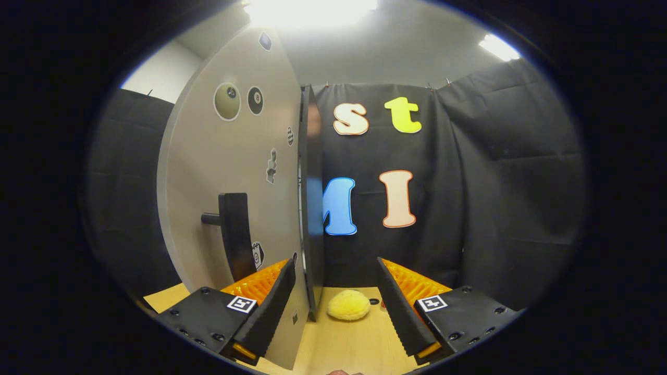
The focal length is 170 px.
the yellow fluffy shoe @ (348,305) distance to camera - 50.2 cm.
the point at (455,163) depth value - 71.5 cm.
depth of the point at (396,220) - 77.1 cm.
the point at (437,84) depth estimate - 77.8 cm.
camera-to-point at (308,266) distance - 42.7 cm.
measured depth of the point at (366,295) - 67.3 cm.
